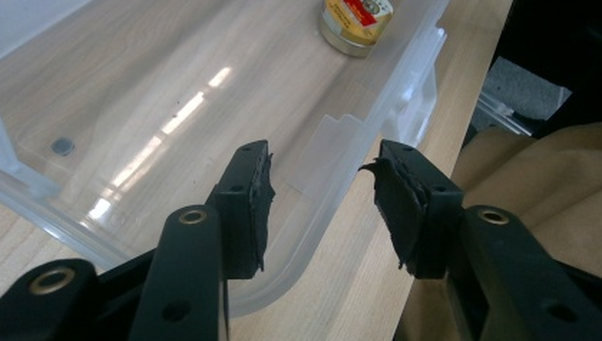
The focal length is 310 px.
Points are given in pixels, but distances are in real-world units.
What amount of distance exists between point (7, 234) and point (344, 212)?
20.6 cm

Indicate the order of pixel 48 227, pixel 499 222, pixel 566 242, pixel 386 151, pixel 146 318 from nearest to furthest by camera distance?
pixel 146 318 → pixel 499 222 → pixel 386 151 → pixel 48 227 → pixel 566 242

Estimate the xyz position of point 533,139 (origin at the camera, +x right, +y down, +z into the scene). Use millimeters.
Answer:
(272, -36, 360)

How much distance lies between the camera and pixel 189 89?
0.23m

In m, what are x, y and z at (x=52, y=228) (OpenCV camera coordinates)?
(-0.145, 0.034, 0.180)

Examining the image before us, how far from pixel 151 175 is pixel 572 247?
0.28m

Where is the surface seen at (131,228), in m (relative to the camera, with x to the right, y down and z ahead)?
(-0.104, 0.036, 0.190)

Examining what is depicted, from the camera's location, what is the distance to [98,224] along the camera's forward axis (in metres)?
0.19

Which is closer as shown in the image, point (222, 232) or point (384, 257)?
point (222, 232)

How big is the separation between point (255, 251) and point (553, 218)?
23.5 cm

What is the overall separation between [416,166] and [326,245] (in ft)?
0.46

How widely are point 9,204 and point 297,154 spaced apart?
7.07 inches

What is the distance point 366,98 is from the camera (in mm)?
275

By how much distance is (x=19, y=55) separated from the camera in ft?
0.70

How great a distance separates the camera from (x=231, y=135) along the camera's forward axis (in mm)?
229

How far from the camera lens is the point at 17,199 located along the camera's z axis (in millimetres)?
181

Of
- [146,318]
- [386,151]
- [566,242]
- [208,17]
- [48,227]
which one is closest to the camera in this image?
[146,318]

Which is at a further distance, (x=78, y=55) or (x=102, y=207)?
(x=78, y=55)

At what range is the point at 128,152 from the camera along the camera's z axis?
0.21m

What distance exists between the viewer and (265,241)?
0.09m

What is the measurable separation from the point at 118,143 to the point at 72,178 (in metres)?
0.03

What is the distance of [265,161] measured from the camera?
101mm
